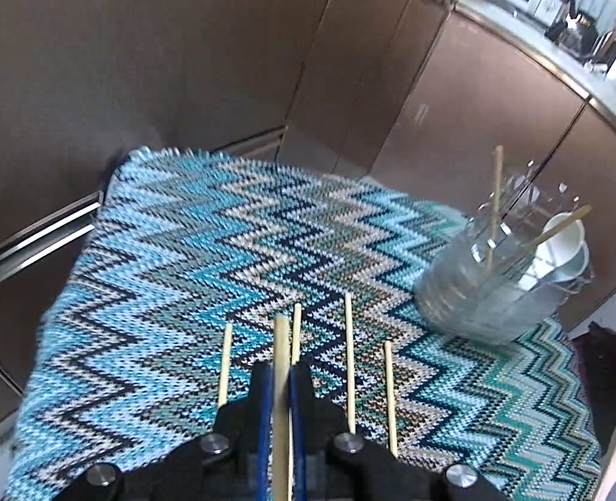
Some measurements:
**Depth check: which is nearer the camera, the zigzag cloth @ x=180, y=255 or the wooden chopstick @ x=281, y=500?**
the wooden chopstick

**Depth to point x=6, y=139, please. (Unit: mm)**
about 222 millimeters

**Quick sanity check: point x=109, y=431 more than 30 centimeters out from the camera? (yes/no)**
no

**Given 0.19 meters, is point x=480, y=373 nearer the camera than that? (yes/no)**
no

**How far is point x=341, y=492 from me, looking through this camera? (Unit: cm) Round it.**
about 7 centimeters

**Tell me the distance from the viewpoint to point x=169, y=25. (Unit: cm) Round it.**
about 29 centimeters

